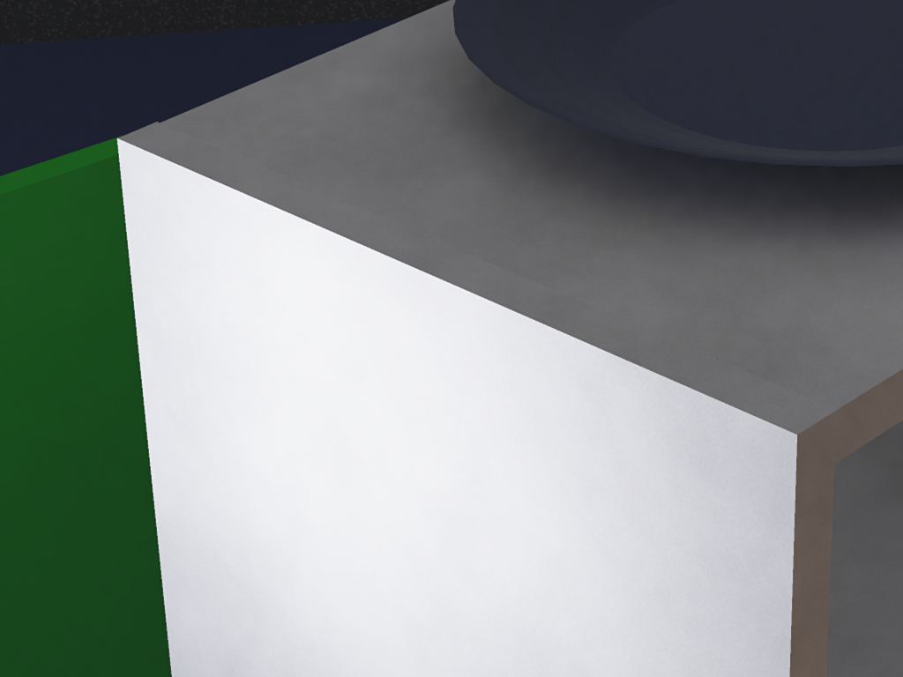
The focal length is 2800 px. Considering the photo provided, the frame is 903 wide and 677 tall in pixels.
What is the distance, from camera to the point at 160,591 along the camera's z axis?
5.599 ft

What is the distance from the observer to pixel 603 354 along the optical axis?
2.453 feet

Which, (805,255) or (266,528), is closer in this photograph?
(805,255)

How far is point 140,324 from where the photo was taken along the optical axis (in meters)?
0.904

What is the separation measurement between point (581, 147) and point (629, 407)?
0.439 ft

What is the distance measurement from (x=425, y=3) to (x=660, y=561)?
3.116 meters

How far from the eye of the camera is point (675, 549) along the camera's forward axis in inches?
29.79

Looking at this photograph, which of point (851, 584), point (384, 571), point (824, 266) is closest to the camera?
point (824, 266)

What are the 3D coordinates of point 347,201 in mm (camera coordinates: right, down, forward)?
(-31, -41, 831)

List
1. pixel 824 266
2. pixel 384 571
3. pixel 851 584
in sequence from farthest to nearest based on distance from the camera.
pixel 851 584, pixel 384 571, pixel 824 266

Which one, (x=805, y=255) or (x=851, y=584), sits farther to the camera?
(x=851, y=584)

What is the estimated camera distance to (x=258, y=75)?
3.690 meters

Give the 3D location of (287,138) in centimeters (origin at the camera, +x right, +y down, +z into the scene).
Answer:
(-5.1, -6.2, 87.0)

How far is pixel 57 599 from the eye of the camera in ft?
5.442

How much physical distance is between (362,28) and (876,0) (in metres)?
2.903

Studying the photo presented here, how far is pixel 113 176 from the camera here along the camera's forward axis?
1567 millimetres

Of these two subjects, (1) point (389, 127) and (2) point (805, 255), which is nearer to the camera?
(2) point (805, 255)

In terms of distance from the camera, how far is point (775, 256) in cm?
79.1

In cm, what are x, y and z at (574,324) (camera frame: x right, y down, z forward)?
(3.3, -0.4, 76.0)

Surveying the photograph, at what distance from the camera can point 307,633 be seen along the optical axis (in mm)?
903

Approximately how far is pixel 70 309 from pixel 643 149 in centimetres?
77.9

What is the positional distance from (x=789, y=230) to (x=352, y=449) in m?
0.148

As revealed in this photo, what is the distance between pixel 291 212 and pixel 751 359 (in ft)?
0.517
